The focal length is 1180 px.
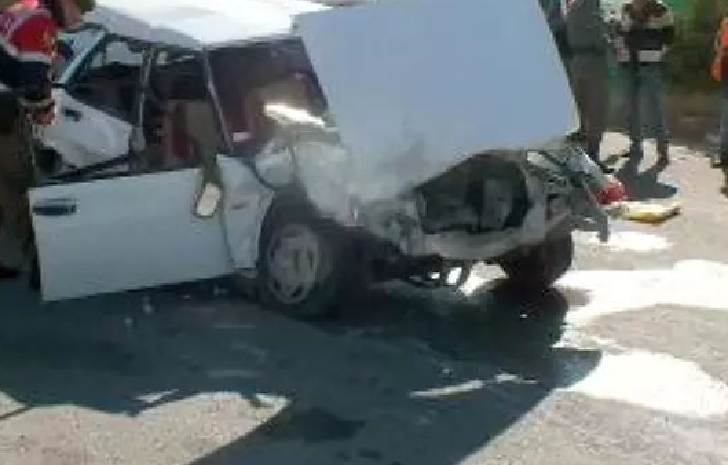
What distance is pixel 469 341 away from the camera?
5787mm

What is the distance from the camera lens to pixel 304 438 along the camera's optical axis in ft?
14.9

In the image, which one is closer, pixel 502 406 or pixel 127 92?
pixel 502 406

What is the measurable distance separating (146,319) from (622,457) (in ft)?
8.57

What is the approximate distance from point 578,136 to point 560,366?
17.3ft

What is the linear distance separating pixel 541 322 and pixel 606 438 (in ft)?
5.04

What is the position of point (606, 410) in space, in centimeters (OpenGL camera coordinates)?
(99, -72, -495)

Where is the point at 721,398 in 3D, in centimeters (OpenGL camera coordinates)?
(151, -69, -512)

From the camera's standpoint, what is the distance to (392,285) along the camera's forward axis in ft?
22.2

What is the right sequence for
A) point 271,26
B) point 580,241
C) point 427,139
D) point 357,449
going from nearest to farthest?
point 357,449, point 427,139, point 271,26, point 580,241

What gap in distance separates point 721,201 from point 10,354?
605 cm

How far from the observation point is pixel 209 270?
6.01 m

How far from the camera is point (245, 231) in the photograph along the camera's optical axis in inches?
237

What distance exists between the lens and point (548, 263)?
6.52m

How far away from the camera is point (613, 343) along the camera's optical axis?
584cm

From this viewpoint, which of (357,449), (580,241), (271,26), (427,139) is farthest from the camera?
(580,241)

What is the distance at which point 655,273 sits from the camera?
7.21 meters

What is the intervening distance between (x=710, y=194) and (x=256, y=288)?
4966 mm

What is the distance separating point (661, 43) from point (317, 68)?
5955 millimetres

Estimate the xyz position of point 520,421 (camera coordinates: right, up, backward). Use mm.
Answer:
(620, -743, -4794)

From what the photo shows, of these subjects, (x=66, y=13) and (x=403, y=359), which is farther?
(x=66, y=13)

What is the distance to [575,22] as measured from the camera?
10294 mm

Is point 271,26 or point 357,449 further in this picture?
point 271,26
